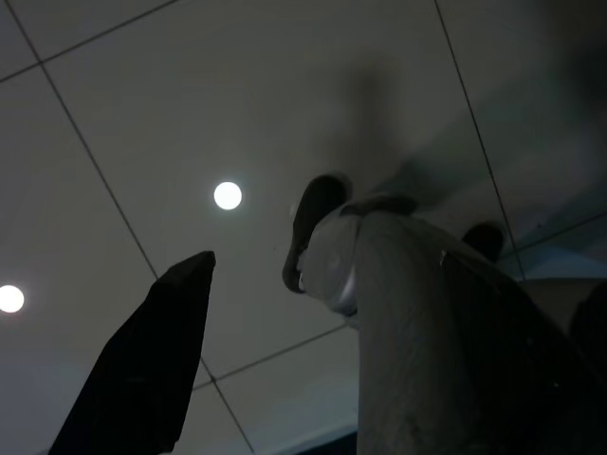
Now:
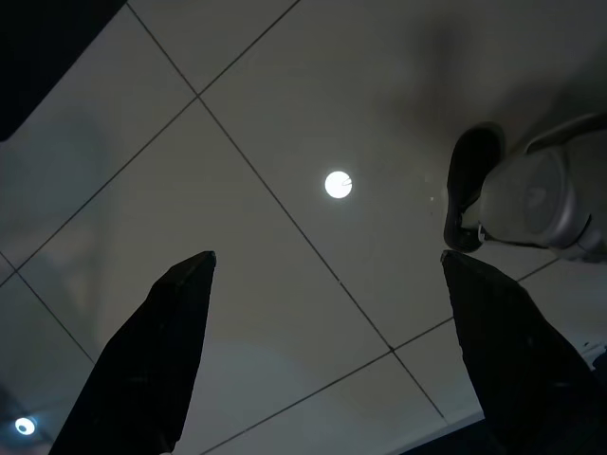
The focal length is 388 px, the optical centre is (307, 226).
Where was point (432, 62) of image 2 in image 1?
[301, 101]
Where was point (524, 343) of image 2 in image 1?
on the gripper
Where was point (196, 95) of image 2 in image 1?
[38, 62]
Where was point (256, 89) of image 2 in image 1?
[113, 77]
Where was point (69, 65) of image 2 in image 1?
out of view
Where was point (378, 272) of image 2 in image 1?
[213, 299]
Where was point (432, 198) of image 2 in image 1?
[278, 233]
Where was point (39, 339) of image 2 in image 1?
out of view
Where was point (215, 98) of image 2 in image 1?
[61, 73]
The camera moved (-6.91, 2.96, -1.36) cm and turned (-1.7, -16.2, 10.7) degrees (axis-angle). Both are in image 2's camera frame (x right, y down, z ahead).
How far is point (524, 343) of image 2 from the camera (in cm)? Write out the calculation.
Same point in image 1: it moves with the camera, so can't triangulate
Depth ≈ 7.3 cm
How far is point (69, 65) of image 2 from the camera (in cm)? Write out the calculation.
Same point in image 1: out of view, so can't triangulate
Depth ≈ 68.3 cm
